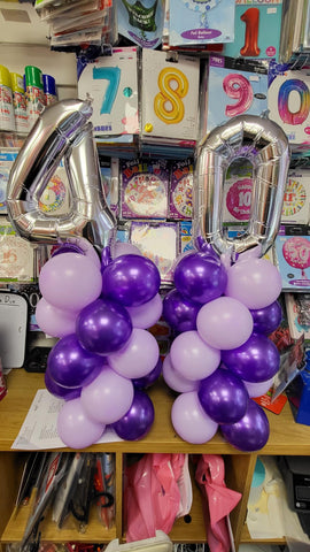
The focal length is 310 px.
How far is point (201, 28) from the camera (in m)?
0.74
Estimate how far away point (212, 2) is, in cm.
73.7
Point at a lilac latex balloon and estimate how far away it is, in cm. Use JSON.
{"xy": [70, 281], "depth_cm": 61.9}
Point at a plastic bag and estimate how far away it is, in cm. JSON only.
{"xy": [152, 495], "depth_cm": 82.6}
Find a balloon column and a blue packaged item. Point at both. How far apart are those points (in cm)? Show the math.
Balloon column: at (227, 293), depth ~ 72.2 cm
Blue packaged item: at (235, 89), depth ~ 81.6 cm
Offset in the image plane ~ 52.8 cm
Depth offset = 81.6 - 72.2 = 9.4 cm
Straight-line distance = sqrt(offset in the image plane**2 + depth offset**2) = sqrt(52.8**2 + 9.4**2) = 53.6 cm
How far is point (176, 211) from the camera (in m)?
0.97
